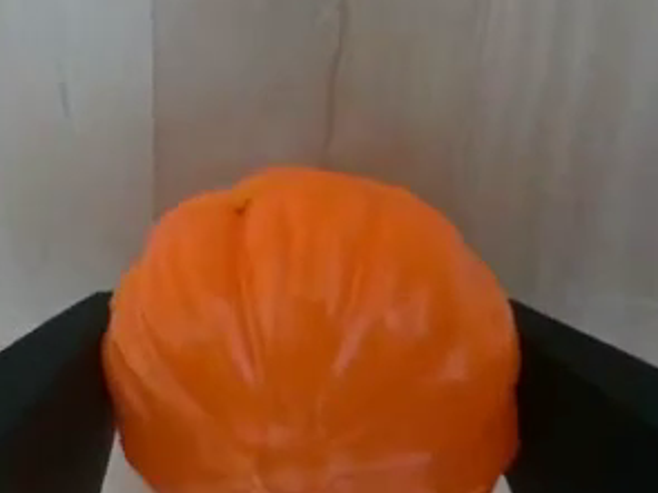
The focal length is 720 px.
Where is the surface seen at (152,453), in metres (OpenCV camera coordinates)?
(-0.020, 0.023, 0.081)

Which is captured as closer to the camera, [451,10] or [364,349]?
[364,349]

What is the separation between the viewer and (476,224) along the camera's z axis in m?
0.11

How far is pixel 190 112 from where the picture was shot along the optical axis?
10.3 cm

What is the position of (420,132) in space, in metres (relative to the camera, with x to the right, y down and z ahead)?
(0.013, -0.016, 0.105)

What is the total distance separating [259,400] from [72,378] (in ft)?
0.07

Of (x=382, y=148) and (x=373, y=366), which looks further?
(x=382, y=148)

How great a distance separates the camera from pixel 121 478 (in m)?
0.12

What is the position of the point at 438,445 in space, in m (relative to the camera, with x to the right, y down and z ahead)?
(0.011, 0.021, 0.080)

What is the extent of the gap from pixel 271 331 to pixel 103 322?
0.091 feet

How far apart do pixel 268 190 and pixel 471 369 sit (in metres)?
0.03

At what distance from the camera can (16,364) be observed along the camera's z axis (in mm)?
77

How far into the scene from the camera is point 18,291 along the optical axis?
4.35 inches

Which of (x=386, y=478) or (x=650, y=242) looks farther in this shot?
(x=650, y=242)

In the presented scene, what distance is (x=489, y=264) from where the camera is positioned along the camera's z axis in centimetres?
11.2

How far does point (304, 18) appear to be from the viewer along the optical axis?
0.327ft

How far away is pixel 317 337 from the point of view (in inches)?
3.03

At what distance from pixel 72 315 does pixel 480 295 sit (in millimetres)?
52

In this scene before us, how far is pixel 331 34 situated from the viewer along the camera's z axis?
3.95 inches

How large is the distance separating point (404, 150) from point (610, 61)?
3.0 centimetres

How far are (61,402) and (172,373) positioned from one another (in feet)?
0.04
